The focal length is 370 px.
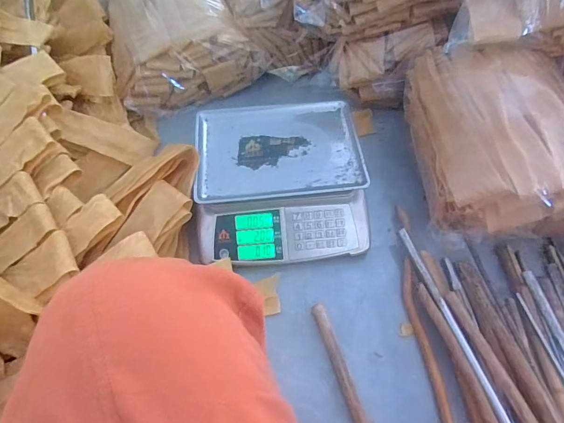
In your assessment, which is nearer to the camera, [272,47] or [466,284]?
[466,284]

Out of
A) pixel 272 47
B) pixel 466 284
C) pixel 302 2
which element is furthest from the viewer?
pixel 272 47

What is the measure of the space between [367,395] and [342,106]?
1.917ft

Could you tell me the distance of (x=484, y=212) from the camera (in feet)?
2.146

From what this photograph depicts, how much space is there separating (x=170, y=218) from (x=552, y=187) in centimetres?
65.1

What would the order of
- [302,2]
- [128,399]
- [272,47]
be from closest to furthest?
[128,399]
[302,2]
[272,47]

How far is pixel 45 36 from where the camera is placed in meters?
0.883

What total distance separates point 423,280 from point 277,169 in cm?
35.3

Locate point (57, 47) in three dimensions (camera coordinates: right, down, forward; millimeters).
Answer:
(-580, -425, 949)

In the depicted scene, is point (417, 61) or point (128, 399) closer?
point (128, 399)

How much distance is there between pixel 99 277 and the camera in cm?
23.0

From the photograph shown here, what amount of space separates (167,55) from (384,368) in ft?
2.623

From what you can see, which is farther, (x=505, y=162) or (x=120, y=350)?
(x=505, y=162)

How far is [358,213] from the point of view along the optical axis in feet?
2.415

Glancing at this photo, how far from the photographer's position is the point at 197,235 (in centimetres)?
74.4

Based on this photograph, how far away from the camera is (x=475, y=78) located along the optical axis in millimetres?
688

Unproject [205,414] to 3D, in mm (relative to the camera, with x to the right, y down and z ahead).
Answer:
(-41, 109, 197)

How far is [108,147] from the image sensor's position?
81.1 centimetres

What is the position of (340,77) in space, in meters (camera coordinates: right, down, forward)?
(0.143, -0.329, 0.899)

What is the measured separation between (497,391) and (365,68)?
0.701m

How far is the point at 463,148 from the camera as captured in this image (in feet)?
2.148

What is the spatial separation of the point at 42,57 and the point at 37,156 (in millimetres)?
291

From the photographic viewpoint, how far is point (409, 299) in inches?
27.52
